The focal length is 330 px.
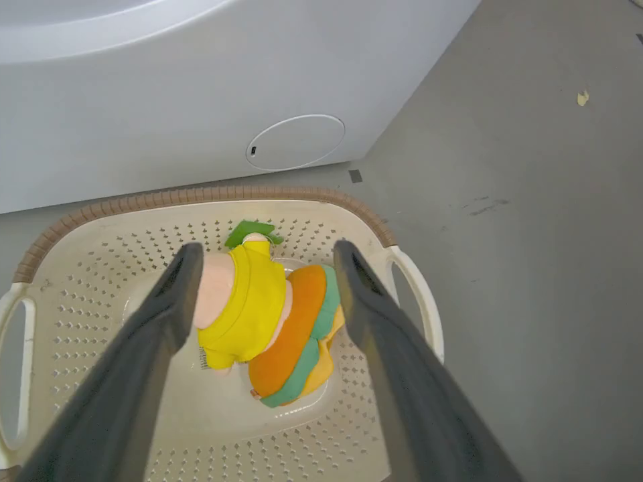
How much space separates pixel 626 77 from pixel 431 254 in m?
0.656

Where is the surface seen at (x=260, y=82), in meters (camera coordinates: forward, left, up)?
(0.255, 0.050, 0.128)

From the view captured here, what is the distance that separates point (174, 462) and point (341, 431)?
159 mm

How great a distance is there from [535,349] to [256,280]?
39.5cm

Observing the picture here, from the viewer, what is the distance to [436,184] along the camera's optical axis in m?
0.517

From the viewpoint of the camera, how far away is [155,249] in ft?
1.036

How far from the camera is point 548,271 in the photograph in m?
0.514

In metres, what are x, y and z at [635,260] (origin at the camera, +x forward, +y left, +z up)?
(0.562, -0.497, -0.031)

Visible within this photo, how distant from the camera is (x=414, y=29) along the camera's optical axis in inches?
9.93

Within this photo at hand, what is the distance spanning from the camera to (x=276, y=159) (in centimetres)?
38.5

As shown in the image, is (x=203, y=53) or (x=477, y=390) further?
(x=477, y=390)

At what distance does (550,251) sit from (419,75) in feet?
1.217

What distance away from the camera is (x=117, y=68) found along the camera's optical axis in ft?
0.653

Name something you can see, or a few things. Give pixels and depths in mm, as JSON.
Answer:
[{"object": "plush laundry", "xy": [260, 313], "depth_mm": 294}, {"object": "green tuft", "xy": [252, 227], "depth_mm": 321}, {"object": "basket", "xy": [198, 195], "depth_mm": 252}]

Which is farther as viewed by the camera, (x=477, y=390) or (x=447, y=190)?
(x=447, y=190)

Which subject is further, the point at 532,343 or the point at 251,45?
the point at 532,343

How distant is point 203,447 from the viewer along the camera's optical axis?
0.314 metres

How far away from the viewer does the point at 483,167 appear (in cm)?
55.1
